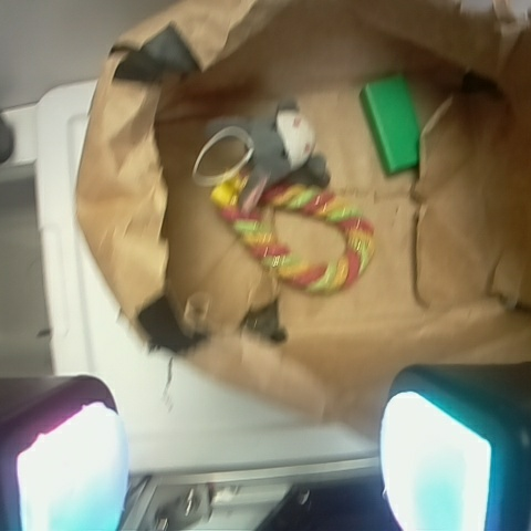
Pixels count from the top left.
> To check whether a tray fits between them, you run a ruler from the green block at (387, 105) toward the gray animal. Which way in the picture does it point, left or right?
left
> If the green block at (387, 105) is to end up where the gray animal is now, must it go left or right in the camera view?
left
